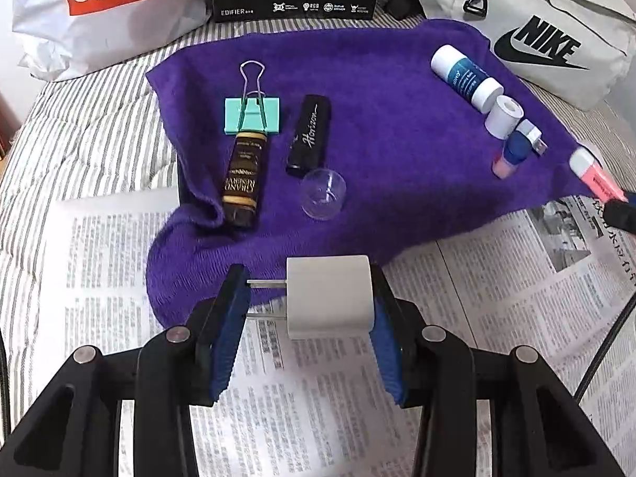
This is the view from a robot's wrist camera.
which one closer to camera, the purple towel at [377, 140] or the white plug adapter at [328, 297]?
the white plug adapter
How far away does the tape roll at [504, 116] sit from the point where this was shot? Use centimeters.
24.3cm
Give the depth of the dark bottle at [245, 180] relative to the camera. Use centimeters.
20.3cm
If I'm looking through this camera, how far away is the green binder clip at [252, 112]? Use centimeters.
23.5cm
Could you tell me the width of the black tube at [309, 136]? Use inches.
0.9in
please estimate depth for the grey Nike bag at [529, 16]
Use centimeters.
27.5cm
